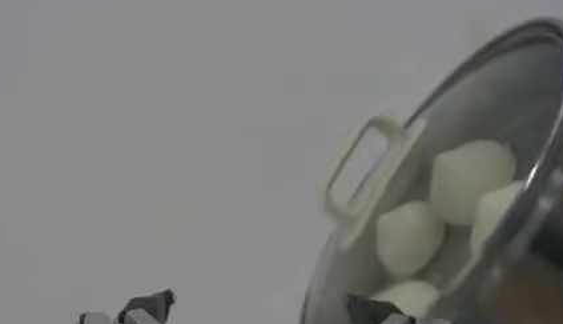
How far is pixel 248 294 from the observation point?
657mm

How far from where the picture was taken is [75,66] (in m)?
0.661

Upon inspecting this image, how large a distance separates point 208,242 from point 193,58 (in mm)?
287

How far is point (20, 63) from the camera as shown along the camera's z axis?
0.650m

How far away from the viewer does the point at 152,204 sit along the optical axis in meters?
0.660

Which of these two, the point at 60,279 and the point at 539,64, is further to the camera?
the point at 60,279

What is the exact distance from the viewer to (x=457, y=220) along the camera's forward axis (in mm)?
425

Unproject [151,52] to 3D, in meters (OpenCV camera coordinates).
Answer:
(-0.202, -0.168, 0.671)

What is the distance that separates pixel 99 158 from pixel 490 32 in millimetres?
651

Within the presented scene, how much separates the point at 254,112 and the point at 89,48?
0.274 m

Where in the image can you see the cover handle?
(364, 170)

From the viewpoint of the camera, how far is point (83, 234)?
2.103 feet

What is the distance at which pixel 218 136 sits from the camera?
27.02 inches

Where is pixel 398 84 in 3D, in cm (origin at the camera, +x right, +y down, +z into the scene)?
(18.0, -11.9, 71.1)

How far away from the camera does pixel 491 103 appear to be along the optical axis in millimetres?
433

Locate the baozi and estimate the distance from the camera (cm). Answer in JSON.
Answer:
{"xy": [466, 172], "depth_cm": 41.6}

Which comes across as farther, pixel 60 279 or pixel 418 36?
pixel 418 36

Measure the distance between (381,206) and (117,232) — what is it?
0.400 metres

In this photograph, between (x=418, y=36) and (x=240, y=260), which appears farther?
(x=418, y=36)
